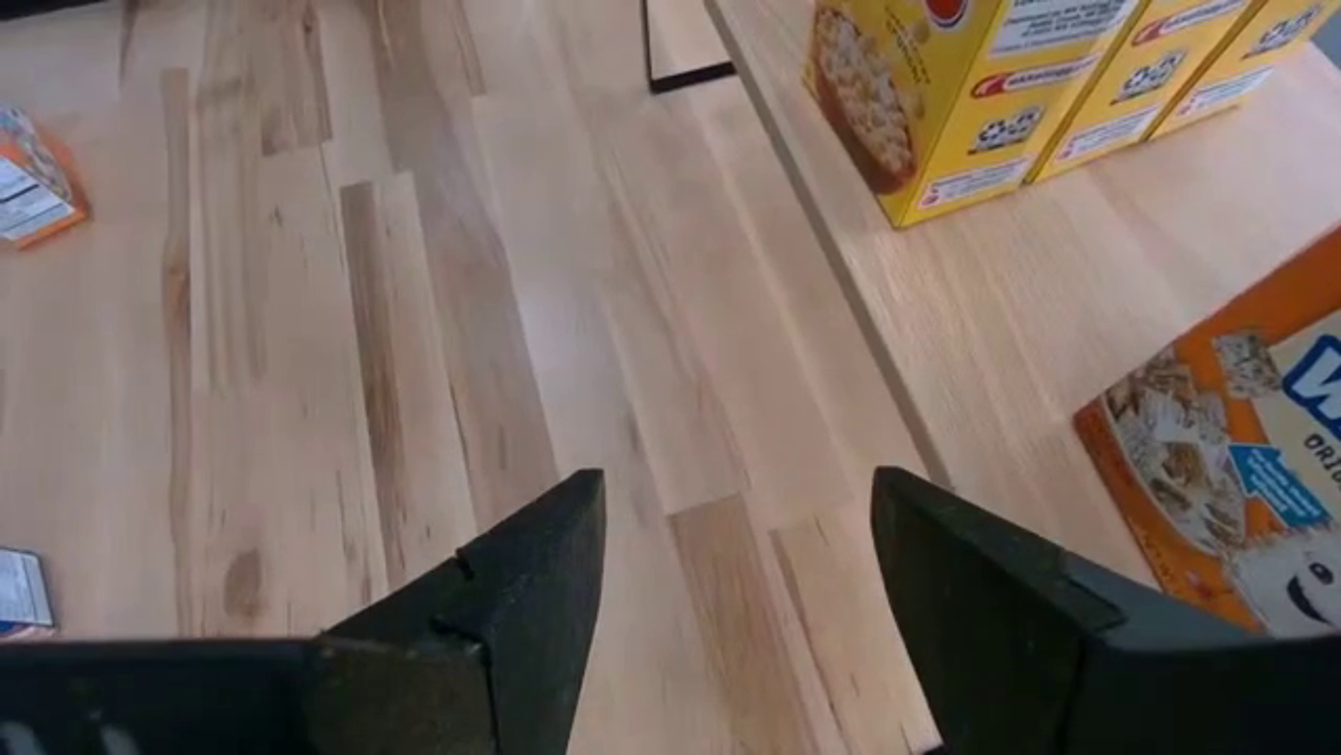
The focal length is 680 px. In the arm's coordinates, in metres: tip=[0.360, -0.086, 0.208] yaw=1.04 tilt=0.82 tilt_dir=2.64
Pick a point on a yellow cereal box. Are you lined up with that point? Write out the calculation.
Yellow cereal box: at (1237, 61)
Where the gripper would land if lowered straight down: (720, 637)
Gap right in the picture ~ 0.154 m
Gap up in the picture ~ 0.145 m
Picture right, in the arm's axes = (cos(yaw), sin(yaw)) = (cos(1.04), sin(1.04)) = (0.506, 0.862)
Picture up, in the arm's axes = (-sin(yaw), cos(yaw)) = (-0.862, 0.506)
Move = gap right * picture right + gap up * picture up = 0.154 * (0.506, 0.862) + 0.145 * (-0.862, 0.506) = (-0.047, 0.206) m
Goal = tip + move = (0.360, -0.086) + (-0.047, 0.206) = (0.313, 0.120) m
Length of the move = sqrt((-0.047)**2 + 0.206**2) = 0.211 m
Lined up (within 0.02 m)? 0.211 >= 0.02, so no
